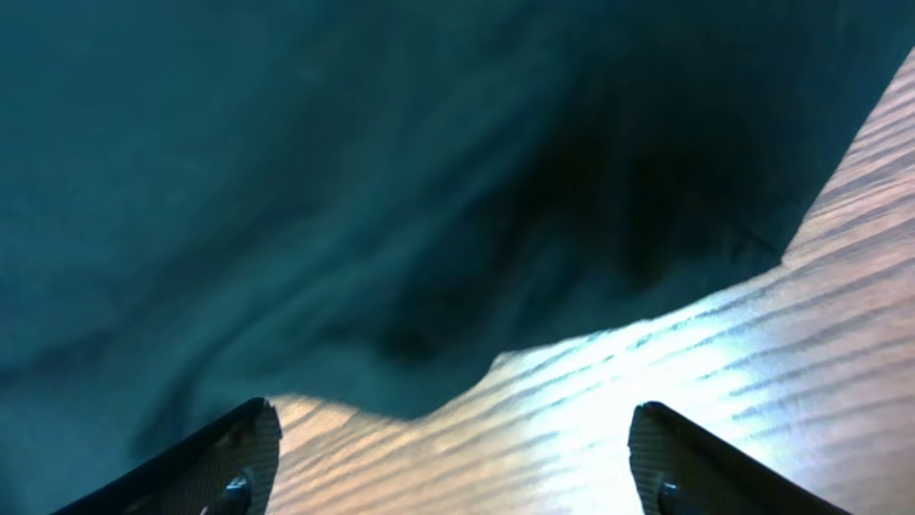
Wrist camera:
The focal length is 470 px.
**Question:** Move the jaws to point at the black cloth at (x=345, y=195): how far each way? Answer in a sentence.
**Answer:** Slide 3.8 cm left and 2.3 cm up.

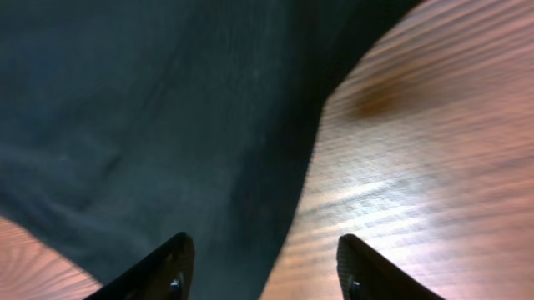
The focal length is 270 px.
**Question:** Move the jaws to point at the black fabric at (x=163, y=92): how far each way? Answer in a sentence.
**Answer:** Slide 6.0 cm left and 3.5 cm up.

